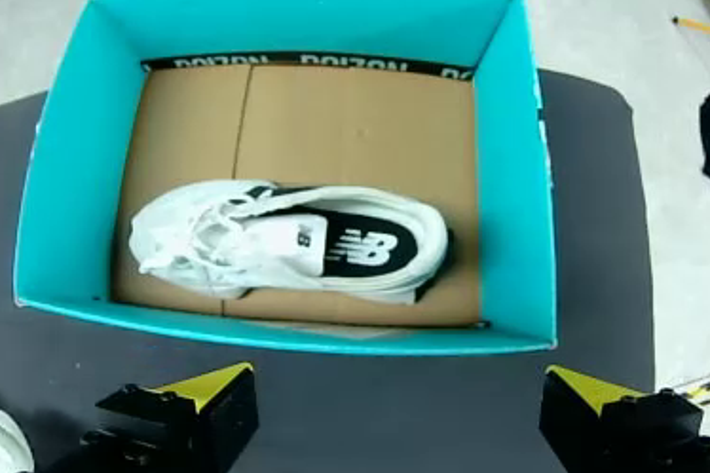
Exceeds 20 centimeters in width: the shoe near [223, 238]? Answer: Nope
I'd like to know which is nearer the camera: the teal box or the shoe near [223, 238]. Answer: The shoe
